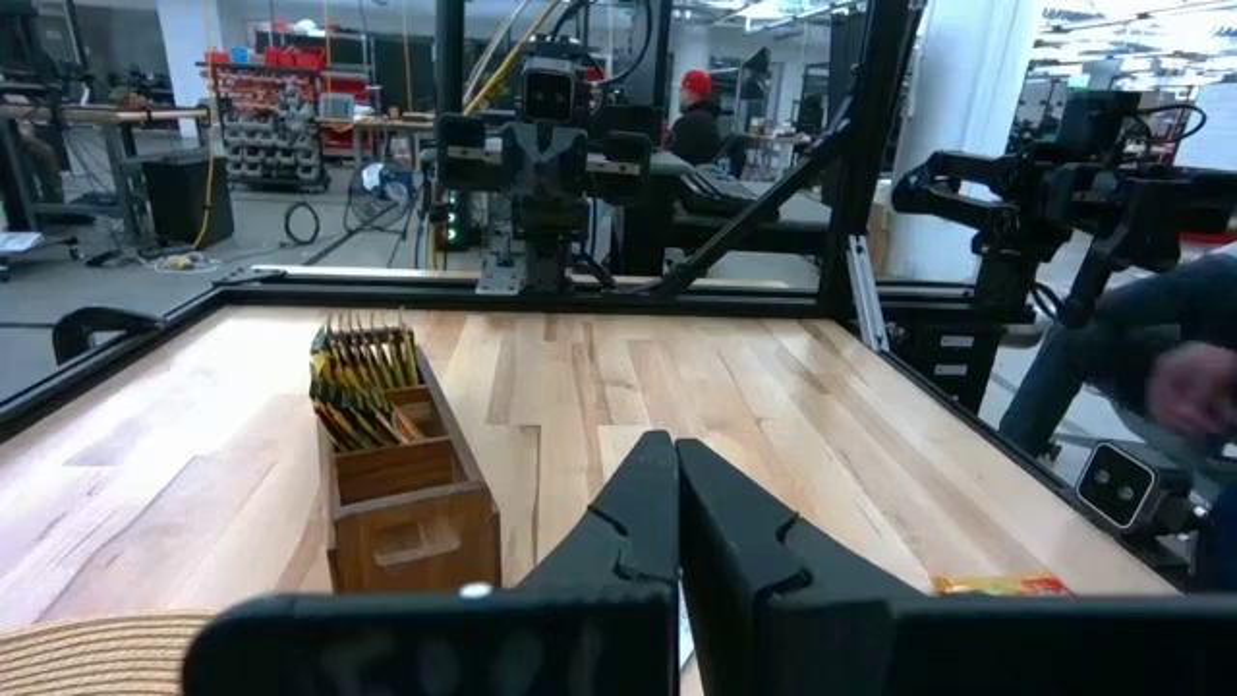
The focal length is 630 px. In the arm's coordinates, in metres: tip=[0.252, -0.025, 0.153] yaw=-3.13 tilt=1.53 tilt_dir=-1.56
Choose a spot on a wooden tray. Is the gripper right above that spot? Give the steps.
Wooden tray: at (414, 538)
Where the gripper would land: below the picture
Offset right in the picture ≈ -0.108 m
Offset up in the picture ≈ 0.165 m
Picture right, in the arm's axes = (cos(yaw), sin(yaw)) = (cos(-3.13), sin(-3.13)) = (-1.000, -0.012)
Picture up, in the arm's axes = (-sin(yaw), cos(yaw)) = (0.012, -1.000)
Move = offset right * picture right + offset up * picture up = -0.108 * (-1.000, -0.012) + 0.165 * (0.012, -1.000) = (0.110, -0.164) m
Goal = tip + move = (0.252, -0.025) + (0.110, -0.164) = (0.362, -0.189) m
Length of the move = sqrt(0.110^2 + (-0.164)^2) = 0.197 m
Lined up (within 0.02 m)? 0.197 >= 0.02, so no
